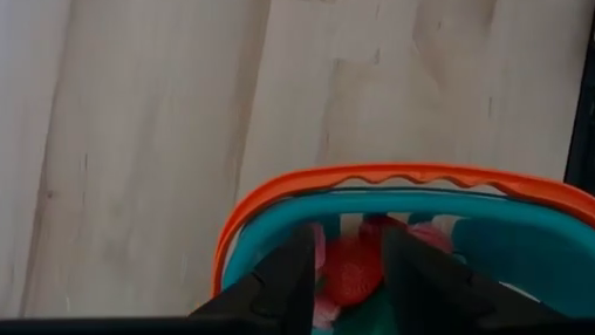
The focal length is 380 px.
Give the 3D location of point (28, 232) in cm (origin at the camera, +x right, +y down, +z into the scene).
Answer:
(-18.5, 4.5, 26.6)

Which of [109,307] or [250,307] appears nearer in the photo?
[250,307]

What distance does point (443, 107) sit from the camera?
9.04 inches

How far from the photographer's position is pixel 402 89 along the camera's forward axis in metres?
0.234

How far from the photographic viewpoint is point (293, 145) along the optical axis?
24.2 cm

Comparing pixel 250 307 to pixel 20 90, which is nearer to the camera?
pixel 250 307

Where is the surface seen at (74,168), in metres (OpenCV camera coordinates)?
(-0.151, 0.001, 0.262)

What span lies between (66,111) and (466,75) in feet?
0.865

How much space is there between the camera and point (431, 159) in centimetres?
23.0

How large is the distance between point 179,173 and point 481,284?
0.708 feet

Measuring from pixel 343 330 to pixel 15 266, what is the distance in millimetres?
230

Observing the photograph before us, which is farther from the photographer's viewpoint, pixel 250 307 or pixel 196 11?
pixel 196 11

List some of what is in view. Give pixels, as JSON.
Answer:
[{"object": "tupperware", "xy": [429, 217]}]

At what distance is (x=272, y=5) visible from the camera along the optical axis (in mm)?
247

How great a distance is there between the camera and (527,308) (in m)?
0.058

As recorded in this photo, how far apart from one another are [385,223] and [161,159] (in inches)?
5.92

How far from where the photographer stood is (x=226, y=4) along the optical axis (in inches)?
9.88

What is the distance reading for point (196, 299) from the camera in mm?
248
